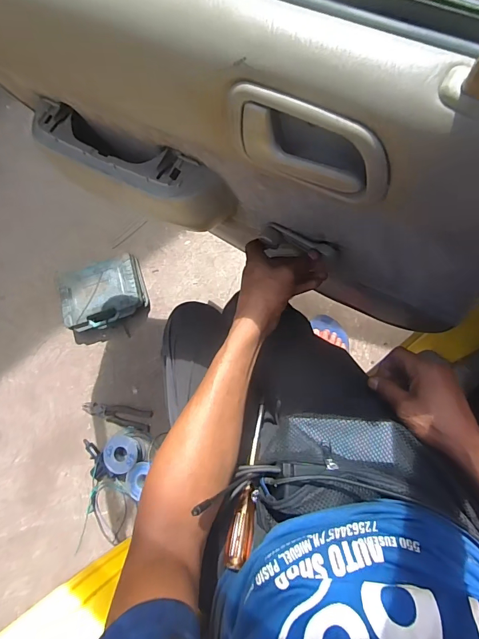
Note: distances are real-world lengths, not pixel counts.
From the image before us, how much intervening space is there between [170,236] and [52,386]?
57.0cm

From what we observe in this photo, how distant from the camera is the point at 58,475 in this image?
1100mm

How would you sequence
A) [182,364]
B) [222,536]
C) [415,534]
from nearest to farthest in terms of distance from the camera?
[415,534]
[222,536]
[182,364]

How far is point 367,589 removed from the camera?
12.18 inches

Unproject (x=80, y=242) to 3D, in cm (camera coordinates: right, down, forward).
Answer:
(-49.9, -24.3, 121.5)

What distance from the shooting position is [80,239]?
121.6 cm

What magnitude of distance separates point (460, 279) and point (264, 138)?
0.844 ft

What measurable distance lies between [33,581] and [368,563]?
1121mm

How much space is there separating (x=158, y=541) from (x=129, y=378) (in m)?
0.81

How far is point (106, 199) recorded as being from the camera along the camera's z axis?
1192 millimetres

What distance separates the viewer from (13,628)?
1.538 feet

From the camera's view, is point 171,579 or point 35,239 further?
point 35,239

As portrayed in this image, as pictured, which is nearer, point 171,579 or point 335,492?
point 171,579

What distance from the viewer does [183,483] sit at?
0.37 meters

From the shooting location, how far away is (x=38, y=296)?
1.21m

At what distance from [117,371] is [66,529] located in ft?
1.49

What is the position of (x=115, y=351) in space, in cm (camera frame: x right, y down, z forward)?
(-36.5, 9.4, 114.4)

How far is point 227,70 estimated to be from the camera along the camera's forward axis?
0.25 meters

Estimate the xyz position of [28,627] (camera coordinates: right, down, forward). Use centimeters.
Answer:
(-25.4, 37.0, 46.5)

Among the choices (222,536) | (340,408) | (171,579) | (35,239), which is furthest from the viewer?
(35,239)

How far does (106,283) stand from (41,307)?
0.859 ft

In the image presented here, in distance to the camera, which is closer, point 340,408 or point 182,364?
point 182,364

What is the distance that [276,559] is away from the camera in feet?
1.22
